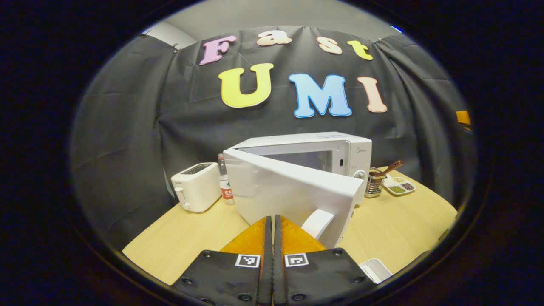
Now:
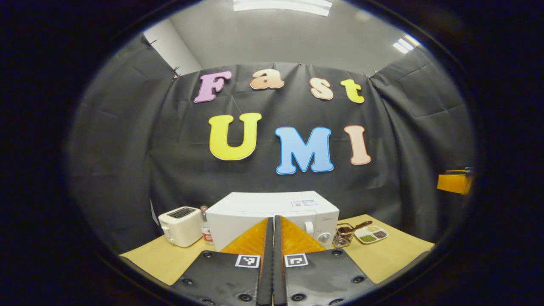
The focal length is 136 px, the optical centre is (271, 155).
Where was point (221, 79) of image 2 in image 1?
[225, 42]
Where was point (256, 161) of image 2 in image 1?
[272, 106]
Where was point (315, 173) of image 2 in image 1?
[334, 117]
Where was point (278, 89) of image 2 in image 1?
[286, 45]
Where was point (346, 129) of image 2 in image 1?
[359, 79]
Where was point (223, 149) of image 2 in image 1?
[237, 97]
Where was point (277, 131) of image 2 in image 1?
[291, 78]
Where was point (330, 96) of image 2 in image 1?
[339, 51]
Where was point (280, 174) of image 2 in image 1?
[298, 117]
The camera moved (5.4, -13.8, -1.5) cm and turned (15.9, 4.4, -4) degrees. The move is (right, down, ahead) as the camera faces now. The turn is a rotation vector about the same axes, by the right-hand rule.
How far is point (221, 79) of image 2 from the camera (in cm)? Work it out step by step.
Match in image 1: (225, 42)
Lens distortion: too large to triangulate
Depth: about 90.3 cm
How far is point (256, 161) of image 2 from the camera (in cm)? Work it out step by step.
Match in image 1: (272, 106)
Lens distortion: too large to triangulate
Depth: about 78.4 cm
